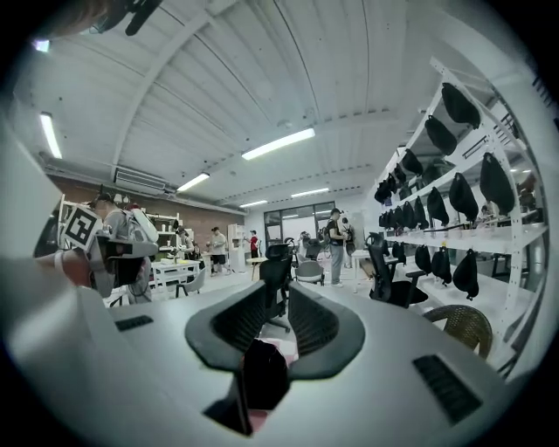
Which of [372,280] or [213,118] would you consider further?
[372,280]

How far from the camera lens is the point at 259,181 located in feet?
12.646

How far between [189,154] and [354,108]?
3071mm

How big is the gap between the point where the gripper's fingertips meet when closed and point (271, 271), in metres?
1.240

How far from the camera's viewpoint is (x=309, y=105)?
147.4cm

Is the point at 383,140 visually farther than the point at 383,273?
Yes

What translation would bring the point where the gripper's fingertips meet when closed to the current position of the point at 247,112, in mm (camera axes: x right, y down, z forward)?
(-426, -1562, 1438)

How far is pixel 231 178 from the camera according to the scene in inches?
137.82

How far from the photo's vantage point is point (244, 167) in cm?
302.0

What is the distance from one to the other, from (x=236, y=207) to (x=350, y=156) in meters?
4.463

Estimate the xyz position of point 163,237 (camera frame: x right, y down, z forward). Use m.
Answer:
(-3.235, 0.534, 3.010)

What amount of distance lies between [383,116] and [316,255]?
10.471ft

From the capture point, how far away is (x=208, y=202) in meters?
4.906

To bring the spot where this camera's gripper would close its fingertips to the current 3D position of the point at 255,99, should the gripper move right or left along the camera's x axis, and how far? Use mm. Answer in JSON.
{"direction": "left", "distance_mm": 287}

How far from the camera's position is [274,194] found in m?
4.911

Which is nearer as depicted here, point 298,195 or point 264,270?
point 264,270

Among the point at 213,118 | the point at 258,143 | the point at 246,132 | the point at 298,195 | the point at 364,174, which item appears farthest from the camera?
the point at 298,195

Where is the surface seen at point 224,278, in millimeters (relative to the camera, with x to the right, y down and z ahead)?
(-1689, 1900, 3722)

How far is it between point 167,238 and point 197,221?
1476 mm

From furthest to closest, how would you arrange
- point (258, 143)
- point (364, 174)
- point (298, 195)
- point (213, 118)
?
point (298, 195)
point (364, 174)
point (258, 143)
point (213, 118)

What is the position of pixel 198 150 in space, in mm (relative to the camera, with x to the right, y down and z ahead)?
(-1549, -1322, 2172)

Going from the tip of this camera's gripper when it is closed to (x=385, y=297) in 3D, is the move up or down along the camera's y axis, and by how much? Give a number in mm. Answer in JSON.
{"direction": "down", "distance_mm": 719}

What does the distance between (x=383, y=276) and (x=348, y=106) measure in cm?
224.6

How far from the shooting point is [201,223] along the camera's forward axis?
459.3 centimetres

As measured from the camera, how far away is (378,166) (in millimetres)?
2953

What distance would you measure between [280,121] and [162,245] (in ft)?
13.414

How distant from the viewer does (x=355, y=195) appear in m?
4.511
